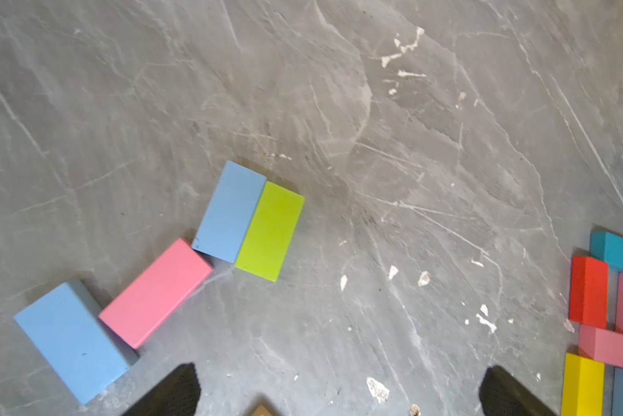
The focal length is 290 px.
Q1. Could you estimate how far the green block at column 270, row 230 is from the camera?
(A) 0.069 metres
(B) 0.205 metres
(C) 0.119 metres
A1. B

Q2. From this photo, how wide is the loose pink block at column 155, row 292?
(A) 0.060 metres
(B) 0.029 metres
A2. B

Q3. Find the distance between the loose pink block at column 155, row 292 and the camera.
(A) 0.045 metres
(B) 0.181 metres
(C) 0.091 metres
(D) 0.023 metres
A3. B

